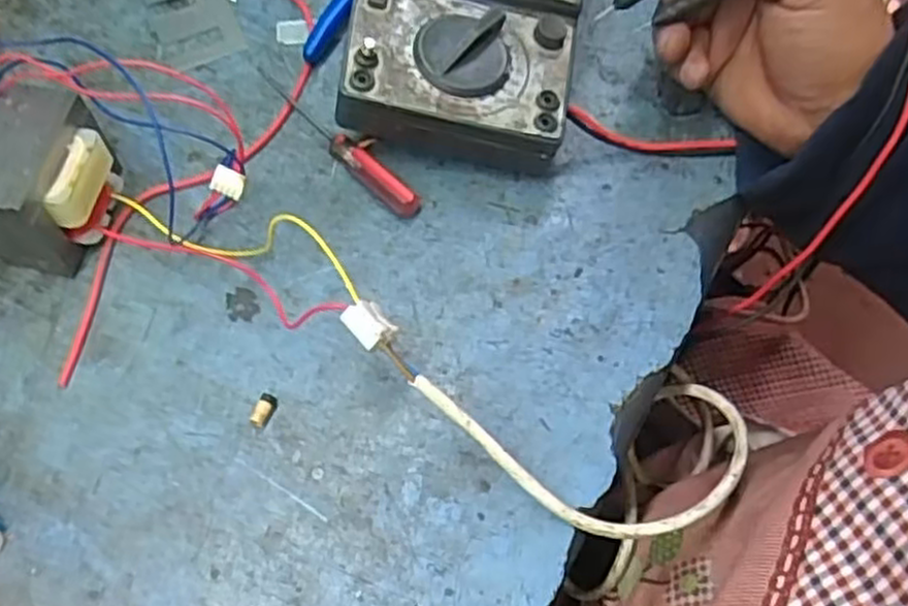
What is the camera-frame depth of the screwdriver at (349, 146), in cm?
41.4
